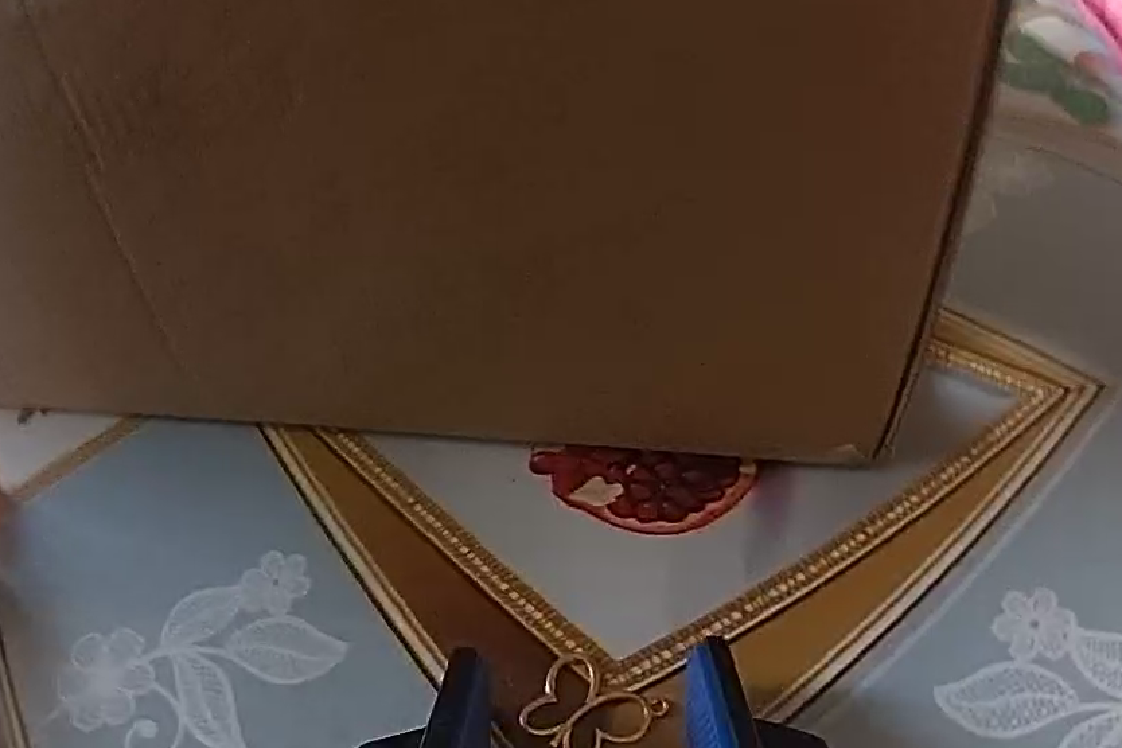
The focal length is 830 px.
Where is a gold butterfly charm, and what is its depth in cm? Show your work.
Position in the image: (577, 732)
Opposite edges: (545, 683), (633, 742)
Apparent size = sqrt((633 - 545)^2 + (742 - 683)^2) = 106 px
Real size: about 1.7 cm
Depth = focal length * real size / apparent size = 830 * 1.7 / 106 = 13.3 cm
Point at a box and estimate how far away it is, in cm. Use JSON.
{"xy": [533, 101], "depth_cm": 10.0}
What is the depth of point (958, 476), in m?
0.142
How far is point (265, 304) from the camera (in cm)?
13.7
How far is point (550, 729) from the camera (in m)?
0.125
